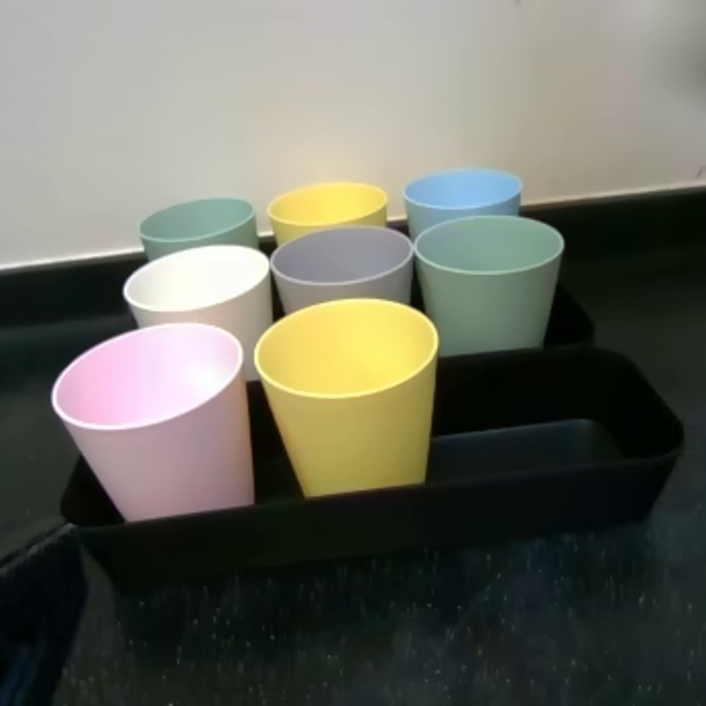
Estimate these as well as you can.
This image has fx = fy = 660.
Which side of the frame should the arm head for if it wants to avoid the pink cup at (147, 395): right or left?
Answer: Right.
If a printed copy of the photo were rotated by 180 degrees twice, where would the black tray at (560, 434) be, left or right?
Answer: Right.
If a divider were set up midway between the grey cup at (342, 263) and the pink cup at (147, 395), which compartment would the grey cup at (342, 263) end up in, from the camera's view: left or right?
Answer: Right.
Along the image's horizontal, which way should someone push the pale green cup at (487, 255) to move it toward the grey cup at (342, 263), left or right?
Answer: Left.
